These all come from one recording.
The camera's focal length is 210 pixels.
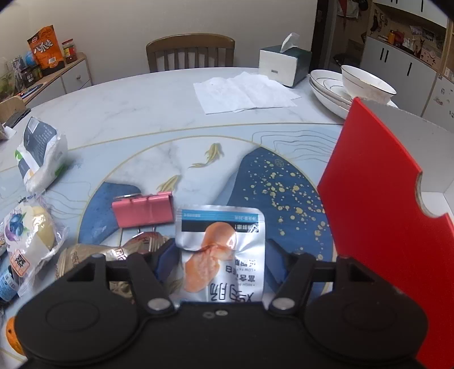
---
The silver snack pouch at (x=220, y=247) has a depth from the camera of 13 cm.
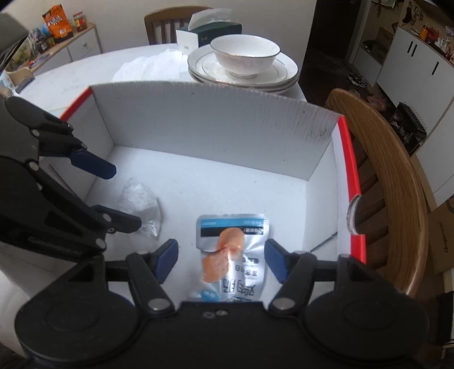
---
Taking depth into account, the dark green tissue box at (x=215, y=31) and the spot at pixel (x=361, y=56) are 267 cm apart.
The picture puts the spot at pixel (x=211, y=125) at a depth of 22 cm.
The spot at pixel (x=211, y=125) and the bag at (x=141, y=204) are 11 cm apart.
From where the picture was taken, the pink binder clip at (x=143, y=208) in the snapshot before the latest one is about 17 cm away.
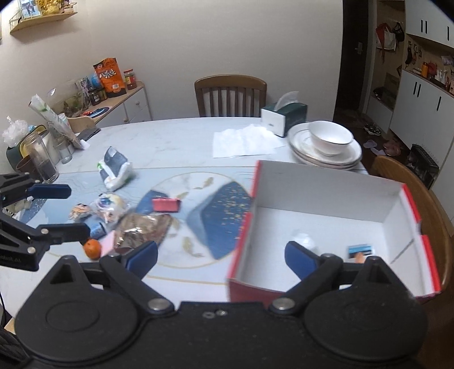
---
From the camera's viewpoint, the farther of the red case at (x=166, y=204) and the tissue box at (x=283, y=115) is the tissue box.
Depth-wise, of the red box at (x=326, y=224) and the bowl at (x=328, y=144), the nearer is the red box.
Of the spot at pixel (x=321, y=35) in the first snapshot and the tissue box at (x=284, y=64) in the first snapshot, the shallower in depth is the tissue box at (x=284, y=64) in the first snapshot.
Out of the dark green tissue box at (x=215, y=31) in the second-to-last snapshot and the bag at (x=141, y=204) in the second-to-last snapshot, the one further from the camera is the dark green tissue box.
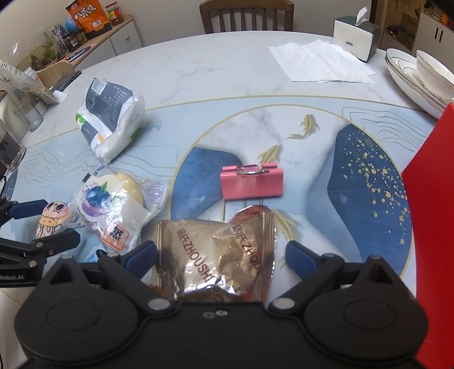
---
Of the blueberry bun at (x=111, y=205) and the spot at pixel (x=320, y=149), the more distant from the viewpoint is the spot at pixel (x=320, y=149).
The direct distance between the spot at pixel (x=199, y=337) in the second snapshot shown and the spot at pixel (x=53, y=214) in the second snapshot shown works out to 10 cm.
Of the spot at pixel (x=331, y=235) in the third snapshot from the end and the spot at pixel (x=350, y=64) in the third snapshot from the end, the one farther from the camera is the spot at pixel (x=350, y=64) in the third snapshot from the end.
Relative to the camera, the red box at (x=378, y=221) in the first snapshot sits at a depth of 11 cm.
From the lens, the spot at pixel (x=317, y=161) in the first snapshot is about 24 cm away.
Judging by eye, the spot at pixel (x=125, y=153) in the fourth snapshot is 23 cm from the camera.
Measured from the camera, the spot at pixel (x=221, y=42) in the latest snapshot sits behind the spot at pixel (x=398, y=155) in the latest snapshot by 19 cm.
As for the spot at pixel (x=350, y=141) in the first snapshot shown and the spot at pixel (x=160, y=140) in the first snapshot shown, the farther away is the spot at pixel (x=160, y=140) in the first snapshot shown.
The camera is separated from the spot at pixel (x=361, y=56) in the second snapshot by 181 cm.
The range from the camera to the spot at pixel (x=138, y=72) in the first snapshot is 97 cm.
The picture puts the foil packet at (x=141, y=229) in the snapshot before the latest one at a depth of 34 cm.
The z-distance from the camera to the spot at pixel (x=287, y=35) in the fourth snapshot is 37 cm.
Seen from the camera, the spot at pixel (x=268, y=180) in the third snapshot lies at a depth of 36 cm.
